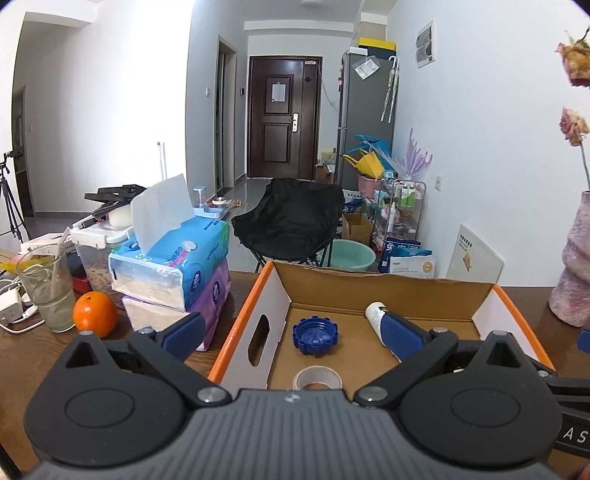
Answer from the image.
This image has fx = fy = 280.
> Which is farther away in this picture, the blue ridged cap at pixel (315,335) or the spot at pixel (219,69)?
the spot at pixel (219,69)
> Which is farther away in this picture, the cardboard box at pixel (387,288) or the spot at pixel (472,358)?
the cardboard box at pixel (387,288)
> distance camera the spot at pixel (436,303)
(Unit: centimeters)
34.3 centimeters
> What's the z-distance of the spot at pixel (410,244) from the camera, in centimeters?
177.6 centimeters
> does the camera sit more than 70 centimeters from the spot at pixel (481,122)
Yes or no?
yes
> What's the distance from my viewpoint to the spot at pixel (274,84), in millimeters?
3884 millimeters
